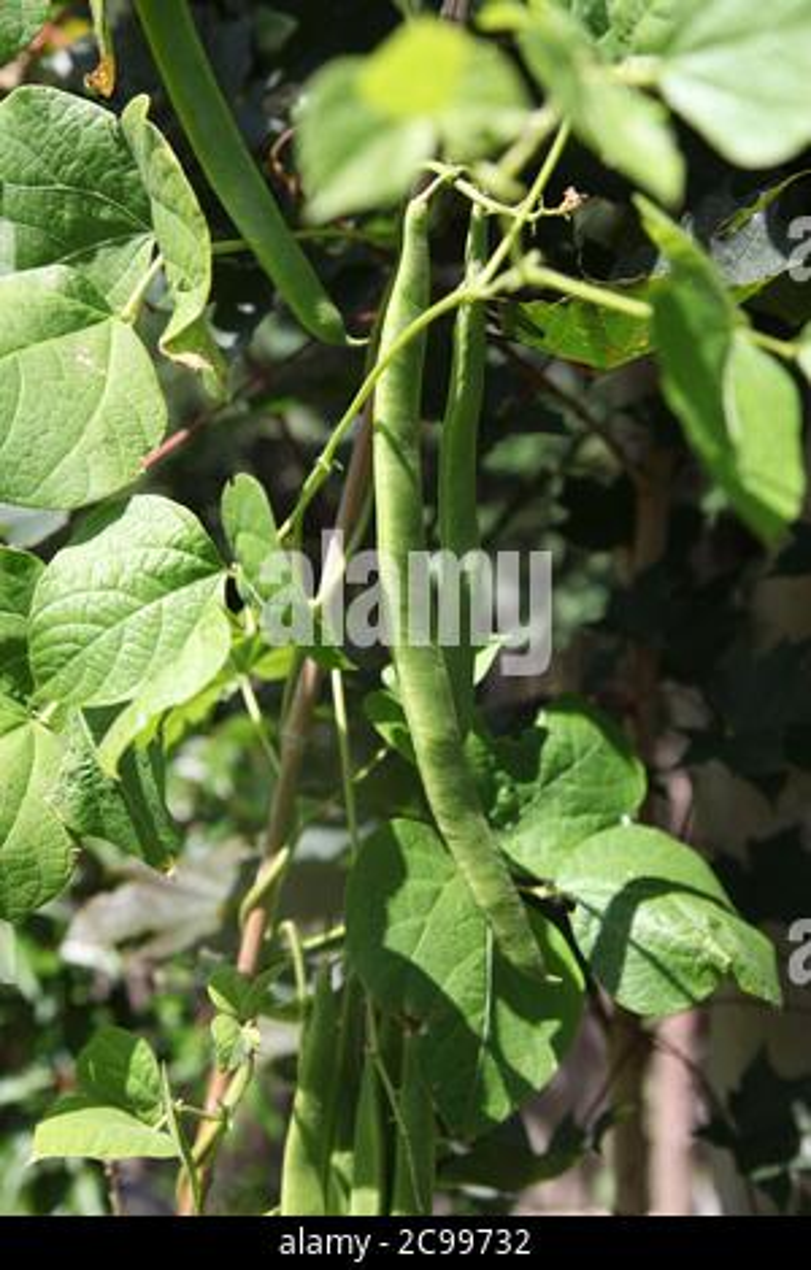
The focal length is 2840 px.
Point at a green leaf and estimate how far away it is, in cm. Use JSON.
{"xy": [458, 979], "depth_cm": 85.9}
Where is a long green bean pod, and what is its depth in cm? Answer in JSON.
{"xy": [396, 598], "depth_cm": 78.1}
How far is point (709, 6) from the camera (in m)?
0.566
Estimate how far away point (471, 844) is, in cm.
81.2
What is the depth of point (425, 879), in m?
0.866
